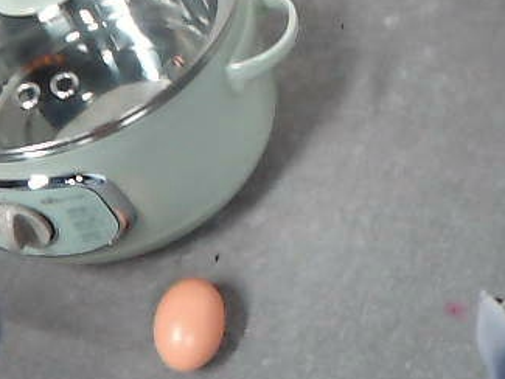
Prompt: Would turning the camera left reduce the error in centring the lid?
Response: yes

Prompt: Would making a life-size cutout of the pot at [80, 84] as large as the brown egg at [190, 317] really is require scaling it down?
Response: yes

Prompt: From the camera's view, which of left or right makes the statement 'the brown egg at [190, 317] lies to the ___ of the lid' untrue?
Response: left

